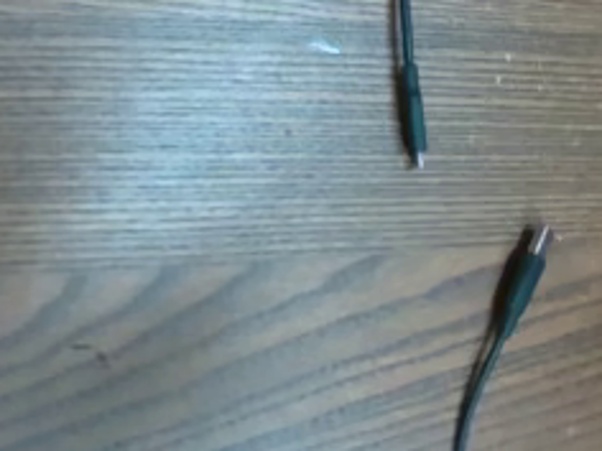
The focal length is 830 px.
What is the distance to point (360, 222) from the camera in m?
0.325

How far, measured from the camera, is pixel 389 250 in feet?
1.078

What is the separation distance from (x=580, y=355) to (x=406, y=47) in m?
0.152

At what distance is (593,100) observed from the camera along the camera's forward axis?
1.142ft

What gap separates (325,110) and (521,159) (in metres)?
0.088

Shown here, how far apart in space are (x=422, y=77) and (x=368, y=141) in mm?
35

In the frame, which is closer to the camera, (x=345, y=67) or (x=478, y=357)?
(x=345, y=67)

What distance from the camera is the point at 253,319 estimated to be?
1.040 ft

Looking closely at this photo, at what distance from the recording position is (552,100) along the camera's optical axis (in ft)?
1.125

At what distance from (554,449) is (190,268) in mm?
174

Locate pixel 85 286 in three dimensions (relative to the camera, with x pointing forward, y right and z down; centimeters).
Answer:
(30.1, -7.4, 2.0)

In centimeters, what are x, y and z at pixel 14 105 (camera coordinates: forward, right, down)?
(29.1, -9.7, -4.2)

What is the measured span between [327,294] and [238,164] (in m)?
0.061

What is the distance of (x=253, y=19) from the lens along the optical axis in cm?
30.9

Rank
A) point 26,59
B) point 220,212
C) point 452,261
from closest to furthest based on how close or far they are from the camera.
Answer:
point 26,59, point 220,212, point 452,261

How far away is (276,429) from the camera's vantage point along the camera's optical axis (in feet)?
1.058

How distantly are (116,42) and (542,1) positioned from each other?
0.175 m

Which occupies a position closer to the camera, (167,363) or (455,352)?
(167,363)

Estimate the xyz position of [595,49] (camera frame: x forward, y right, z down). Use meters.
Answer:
(0.346, 0.129, -0.077)

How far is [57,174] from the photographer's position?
0.296 meters

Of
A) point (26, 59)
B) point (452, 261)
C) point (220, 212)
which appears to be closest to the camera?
point (26, 59)

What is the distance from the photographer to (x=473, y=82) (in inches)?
13.11
